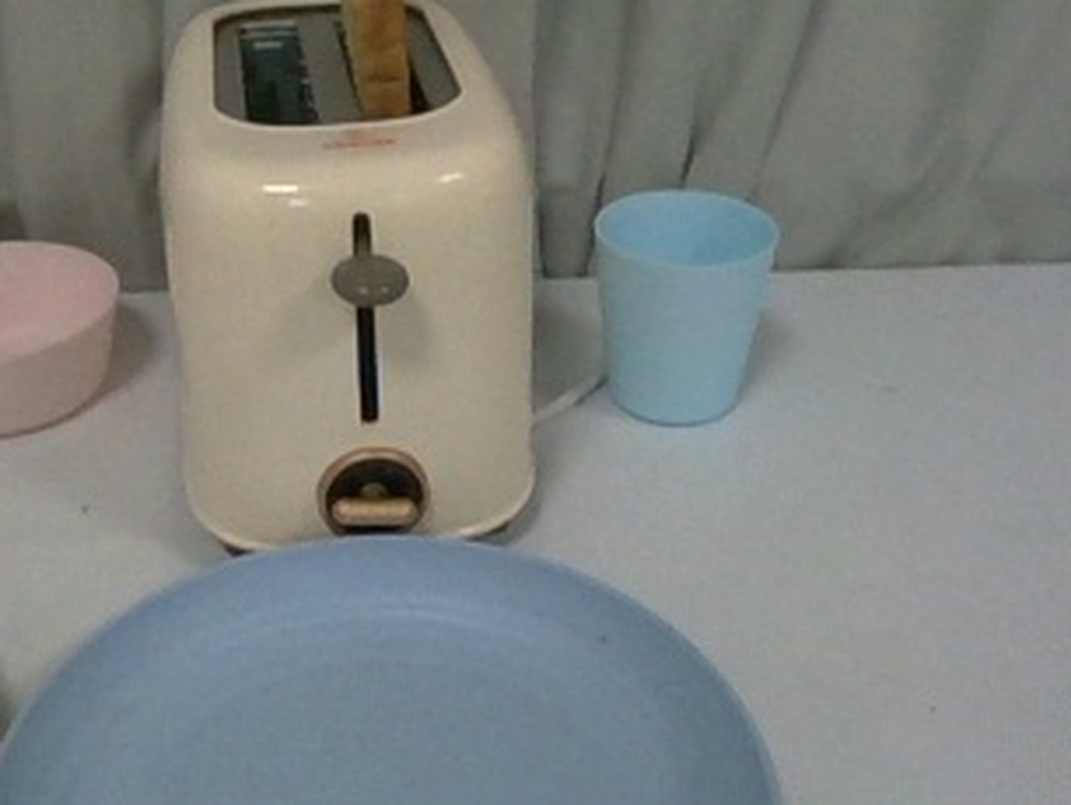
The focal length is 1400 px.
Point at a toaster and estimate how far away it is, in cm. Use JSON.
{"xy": [348, 260], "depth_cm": 44.0}
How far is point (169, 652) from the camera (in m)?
0.46
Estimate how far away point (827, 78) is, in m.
0.65
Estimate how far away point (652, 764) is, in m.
0.42
